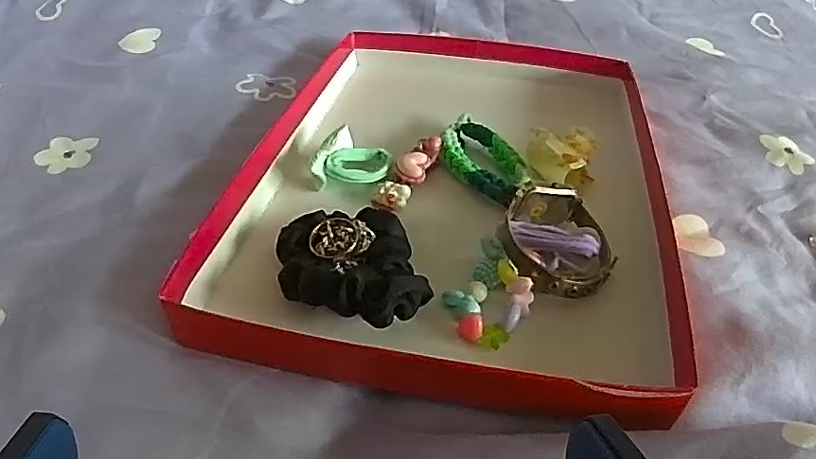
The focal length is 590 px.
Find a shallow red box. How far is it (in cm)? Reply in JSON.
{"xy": [614, 354], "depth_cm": 21.9}
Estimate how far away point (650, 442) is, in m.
0.165
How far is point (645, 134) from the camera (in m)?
0.300
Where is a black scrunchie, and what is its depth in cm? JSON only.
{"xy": [378, 290], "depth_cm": 22.8}
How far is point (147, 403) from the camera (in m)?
0.214
